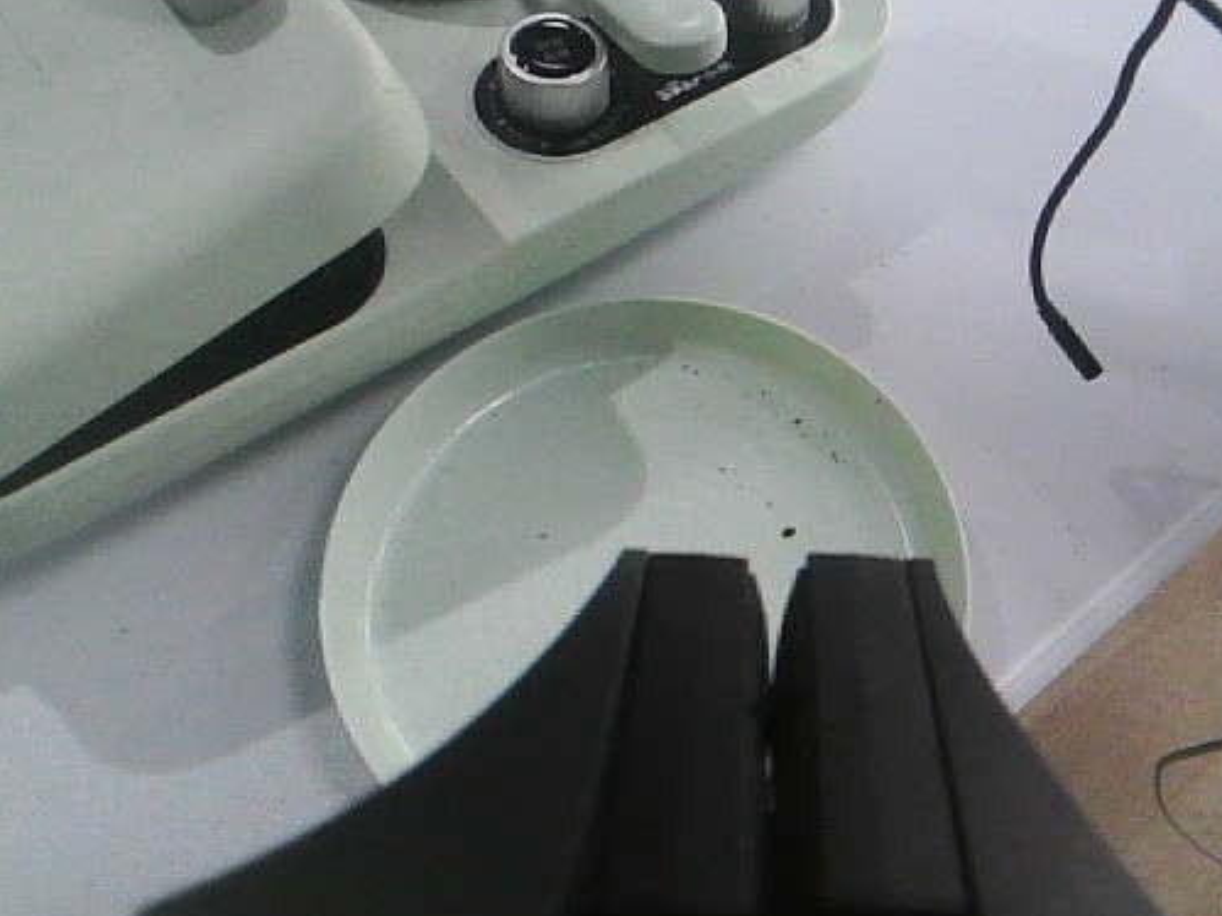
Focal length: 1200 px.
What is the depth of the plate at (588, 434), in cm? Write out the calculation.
True span ≈ 18.2 cm
Edge pixels: (321, 586), (906, 424)
Span in the image = sqrt((906 - 321)^2 + (586 - 424)^2) = 607 px
Depth = focal length * true span / span in the image = 1200 * 18.2 / 607 = 36.0 cm
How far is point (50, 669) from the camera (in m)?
0.337
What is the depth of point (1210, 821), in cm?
112.5
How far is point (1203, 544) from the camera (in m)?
0.400
